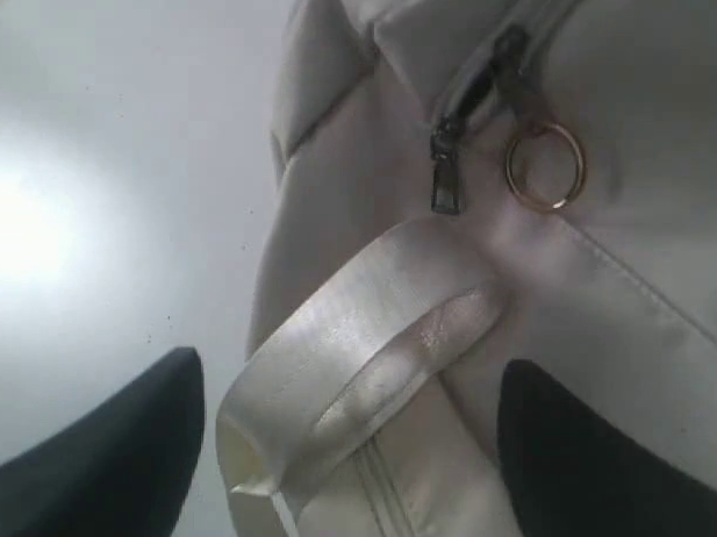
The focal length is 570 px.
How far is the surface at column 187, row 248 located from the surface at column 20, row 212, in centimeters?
About 22.0 centimeters apart.

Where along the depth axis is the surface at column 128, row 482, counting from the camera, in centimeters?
Roughly 7.8 centimeters.

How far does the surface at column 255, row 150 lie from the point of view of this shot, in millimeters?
Its depth is about 408 millimeters.

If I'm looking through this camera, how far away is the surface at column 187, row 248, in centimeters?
That's 38.9 centimeters.

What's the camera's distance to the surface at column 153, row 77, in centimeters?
I'd estimate 52.2 centimeters.

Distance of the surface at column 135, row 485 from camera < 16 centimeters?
Yes

